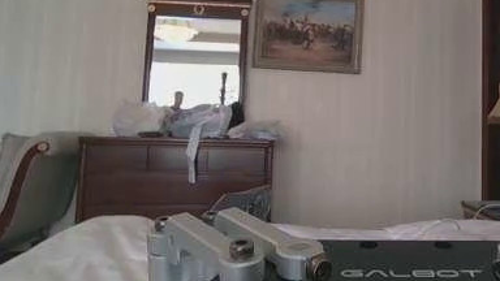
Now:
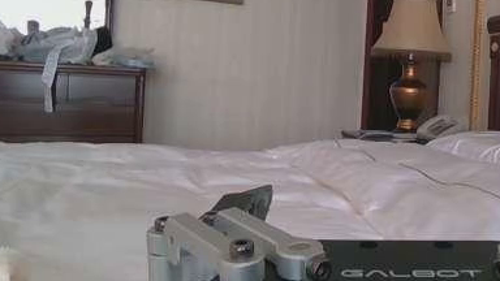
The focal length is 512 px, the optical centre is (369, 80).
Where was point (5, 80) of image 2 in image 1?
[158, 154]
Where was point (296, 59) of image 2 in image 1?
[413, 124]
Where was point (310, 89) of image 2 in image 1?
[428, 154]
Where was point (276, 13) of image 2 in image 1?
[392, 81]
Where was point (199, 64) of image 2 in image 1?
[321, 133]
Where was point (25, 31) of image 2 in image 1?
[173, 108]
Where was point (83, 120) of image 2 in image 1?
[220, 190]
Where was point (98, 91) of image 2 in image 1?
[232, 163]
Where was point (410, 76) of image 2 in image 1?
out of view
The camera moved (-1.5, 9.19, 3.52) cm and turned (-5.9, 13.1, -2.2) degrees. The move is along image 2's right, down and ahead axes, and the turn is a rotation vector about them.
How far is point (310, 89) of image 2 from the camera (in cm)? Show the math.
Match in image 1: (428, 154)
Lens distortion: small
With the camera's turn undone = (428, 154) rotated by (5.9, -13.1, 2.2) degrees = (308, 101)
Parallax in y = 101 − 89 = 12 px
Pixels from centre = 101 − 80 = 21 px
Depth = (focal length × move down − pixels from centre × move ahead) / parallax = (512 × 9.19 − 21 × 3.52) / 12 = (4705.28 − 73.92) / 12 = 4631.36 / 12 = 385.9 cm
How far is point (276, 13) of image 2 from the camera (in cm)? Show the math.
Match in image 1: (392, 81)
Lens distortion: small
With the camera's turn undone = (392, 81) rotated by (5.9, -13.1, 2.2) degrees = (275, 26)
Parallax in y = 26 − 13 = 13 px
Pixels from centre = 26 − 80 = -54 px
Depth = (focal length × move down − pixels from centre × move ahead) / parallax = (512 × 9.19 − (-54) × 3.52) / 13 = (4705.28 − (-190.08)) / 13 = 4895.36 / 13 = 376.6 cm
